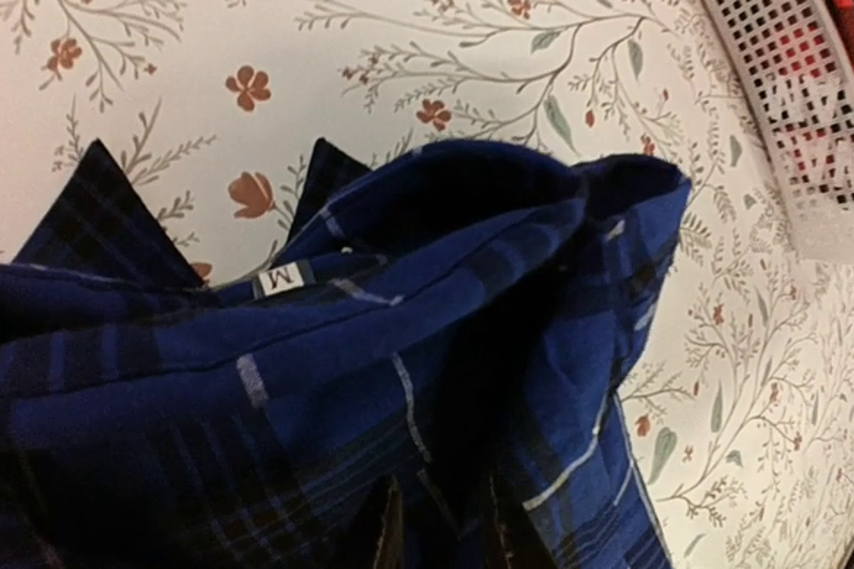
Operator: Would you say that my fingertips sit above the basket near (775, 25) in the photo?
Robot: No.
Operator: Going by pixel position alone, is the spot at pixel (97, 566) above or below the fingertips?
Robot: The spot at pixel (97, 566) appears below the fingertips in the shot.
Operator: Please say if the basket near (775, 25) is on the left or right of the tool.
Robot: Pretty sure it's right.
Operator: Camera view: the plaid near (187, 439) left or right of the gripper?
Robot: Looks like left.
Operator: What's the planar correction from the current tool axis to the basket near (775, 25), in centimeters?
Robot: Go 24.6 cm right and 10.8 cm up.
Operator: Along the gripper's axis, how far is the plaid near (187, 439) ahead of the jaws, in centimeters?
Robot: Something like 2.4 cm.
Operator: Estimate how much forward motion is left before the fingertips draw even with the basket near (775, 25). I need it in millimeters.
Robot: Approximately 268 mm.
